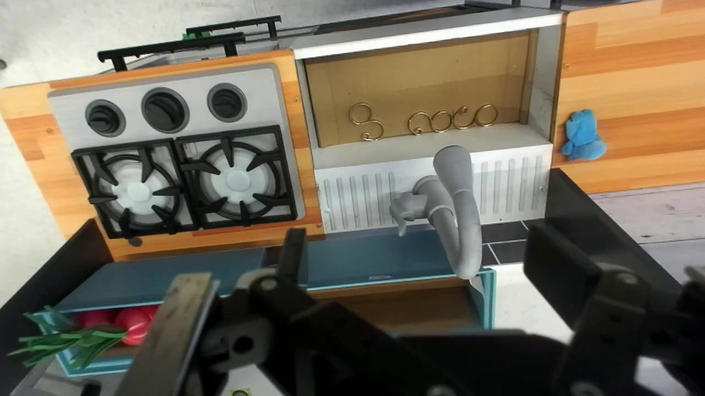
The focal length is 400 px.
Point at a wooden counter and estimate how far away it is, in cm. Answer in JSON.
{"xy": [650, 119], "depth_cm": 52.3}
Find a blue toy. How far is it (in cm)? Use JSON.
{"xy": [583, 135], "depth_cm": 51.1}
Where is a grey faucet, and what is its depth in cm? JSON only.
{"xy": [468, 223], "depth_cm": 33.0}
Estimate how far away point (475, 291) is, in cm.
46.4
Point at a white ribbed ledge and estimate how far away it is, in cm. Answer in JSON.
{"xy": [512, 190], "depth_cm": 55.7}
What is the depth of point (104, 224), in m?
0.611
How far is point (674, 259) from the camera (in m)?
0.441
